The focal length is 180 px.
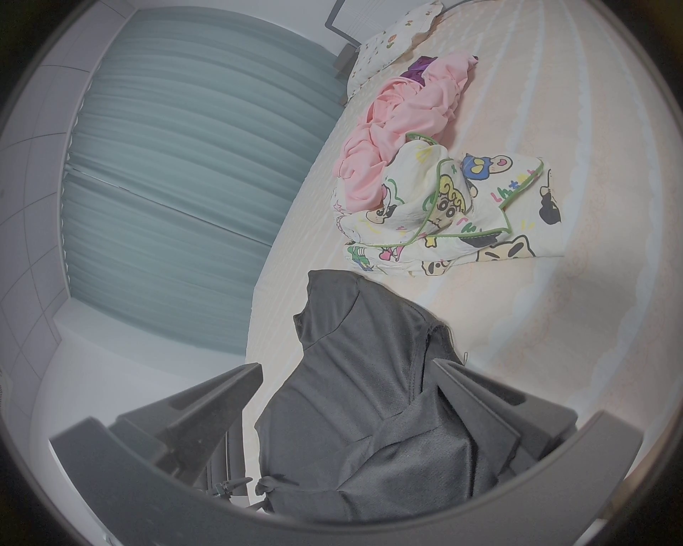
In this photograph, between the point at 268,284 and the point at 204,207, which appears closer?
the point at 268,284

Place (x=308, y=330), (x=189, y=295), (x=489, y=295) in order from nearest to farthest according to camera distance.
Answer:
1. (x=489, y=295)
2. (x=308, y=330)
3. (x=189, y=295)

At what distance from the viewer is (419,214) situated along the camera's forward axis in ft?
0.486

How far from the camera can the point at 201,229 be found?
1.322 meters

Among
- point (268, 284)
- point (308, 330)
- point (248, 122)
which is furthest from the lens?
point (248, 122)

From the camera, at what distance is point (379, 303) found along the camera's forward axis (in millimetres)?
209

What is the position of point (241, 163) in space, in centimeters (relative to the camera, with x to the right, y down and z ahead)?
(-76.8, -84.4, 117.9)

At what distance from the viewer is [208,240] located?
1.390 metres

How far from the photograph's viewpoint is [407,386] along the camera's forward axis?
147 mm

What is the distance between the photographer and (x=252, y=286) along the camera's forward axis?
5.750ft

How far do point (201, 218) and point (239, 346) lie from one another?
1.659 meters

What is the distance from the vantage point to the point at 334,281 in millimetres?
316

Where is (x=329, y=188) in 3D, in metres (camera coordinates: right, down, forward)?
(-0.036, -0.270, 0.559)

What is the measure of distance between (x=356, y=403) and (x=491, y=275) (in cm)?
19.3

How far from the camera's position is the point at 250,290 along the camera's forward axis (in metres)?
1.776

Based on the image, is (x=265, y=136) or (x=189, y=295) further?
(x=189, y=295)

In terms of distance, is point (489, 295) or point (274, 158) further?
point (274, 158)

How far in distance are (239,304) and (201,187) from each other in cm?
120.6

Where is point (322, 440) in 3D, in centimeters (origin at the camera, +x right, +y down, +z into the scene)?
(-2.7, 24.3, 20.9)

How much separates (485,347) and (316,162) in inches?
46.90

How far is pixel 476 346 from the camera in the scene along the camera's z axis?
0.119m

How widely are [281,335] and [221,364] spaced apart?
2206 millimetres

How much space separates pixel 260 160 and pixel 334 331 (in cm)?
148.0
